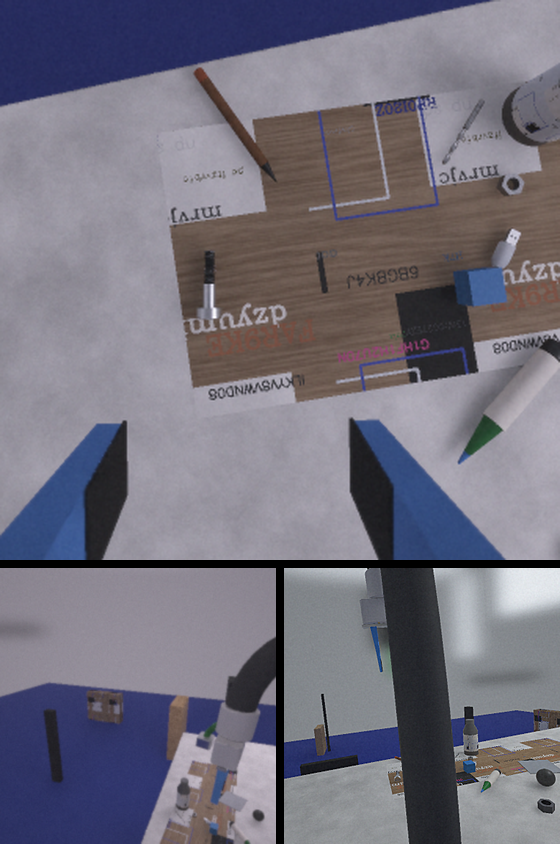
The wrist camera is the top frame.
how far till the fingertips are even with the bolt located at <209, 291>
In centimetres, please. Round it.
Approximately 28 cm.
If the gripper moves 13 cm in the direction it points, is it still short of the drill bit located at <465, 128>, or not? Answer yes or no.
Yes.
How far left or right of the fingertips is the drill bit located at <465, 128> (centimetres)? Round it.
Right 18 cm.
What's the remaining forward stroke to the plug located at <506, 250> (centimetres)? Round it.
Approximately 30 cm.
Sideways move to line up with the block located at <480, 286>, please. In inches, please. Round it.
Right 7 in.
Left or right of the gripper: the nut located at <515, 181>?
Right.
